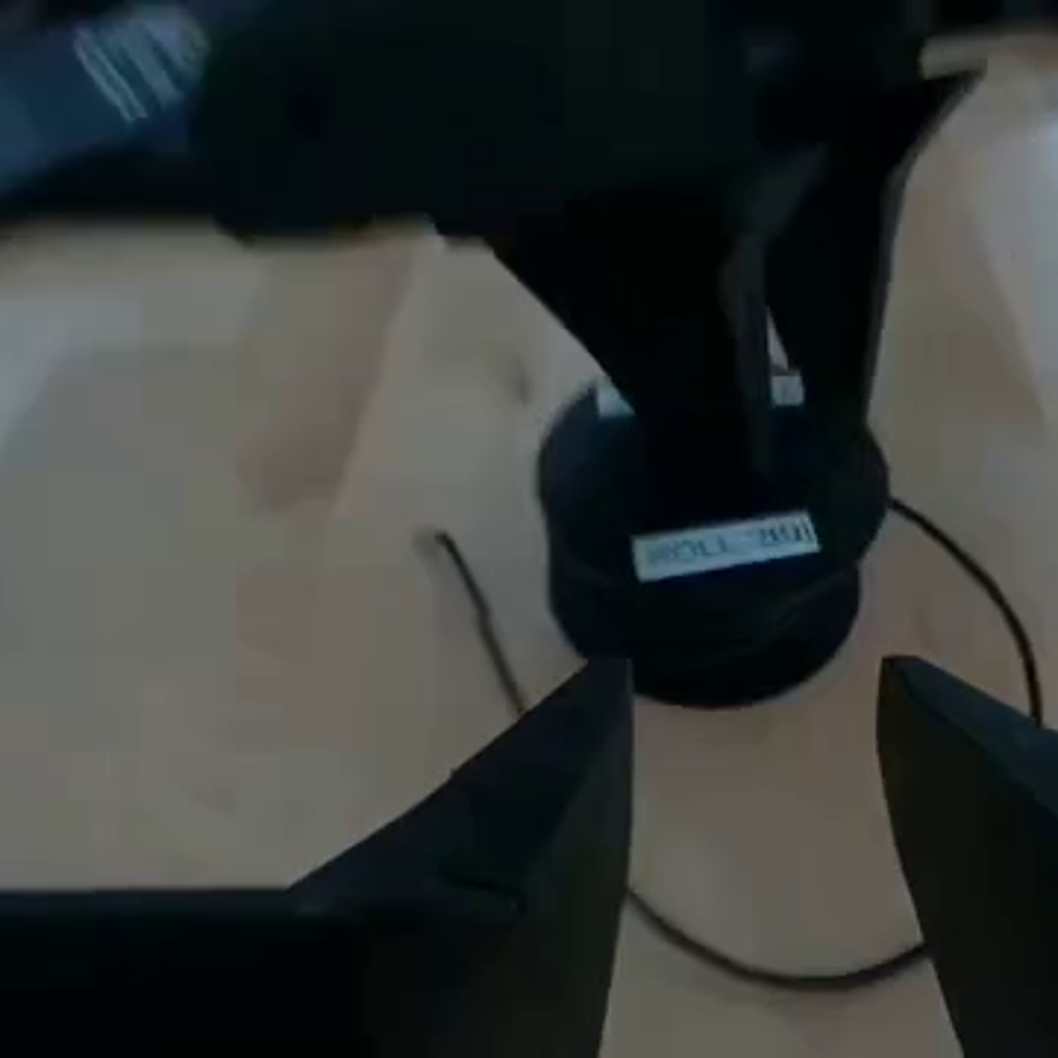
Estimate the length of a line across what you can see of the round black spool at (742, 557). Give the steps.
Physical size ~ 5.6 cm
Edges: (551, 544), (855, 565)
Apparent size = sqrt((855 - 551)**2 + (565 - 544)**2) = 305 px
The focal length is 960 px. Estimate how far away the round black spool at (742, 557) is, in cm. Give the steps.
Depth = focal length * physical size / apparent size = 960 * 5.6 / 305 = 17.6 cm
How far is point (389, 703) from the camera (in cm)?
18.8
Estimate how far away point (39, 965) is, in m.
0.035
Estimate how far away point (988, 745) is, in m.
0.080
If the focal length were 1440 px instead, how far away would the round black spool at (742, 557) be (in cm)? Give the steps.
Depth = focal length * physical size / apparent size = 1440 * 5.6 / 305 = 26.4 cm
